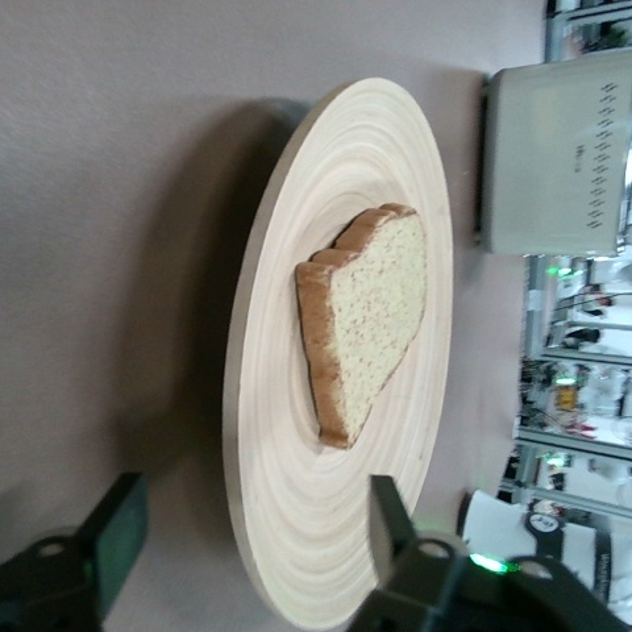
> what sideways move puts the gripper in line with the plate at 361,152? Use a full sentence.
The off-center distance of the plate at 361,152 from the gripper centerline is 5.1 centimeters to the right.
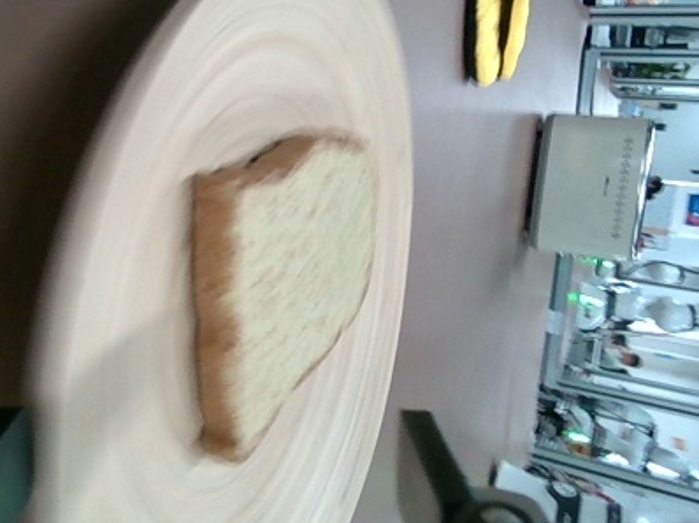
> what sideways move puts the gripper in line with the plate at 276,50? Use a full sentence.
The off-center distance of the plate at 276,50 from the gripper centerline is 1.8 centimeters to the right.
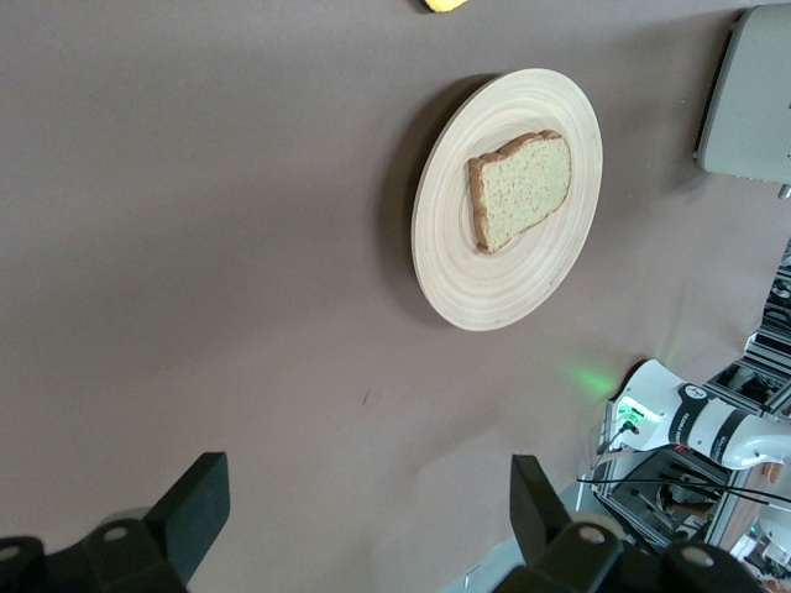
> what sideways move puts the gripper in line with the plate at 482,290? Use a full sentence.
The off-center distance of the plate at 482,290 from the gripper centerline is 11.2 centimeters to the right.
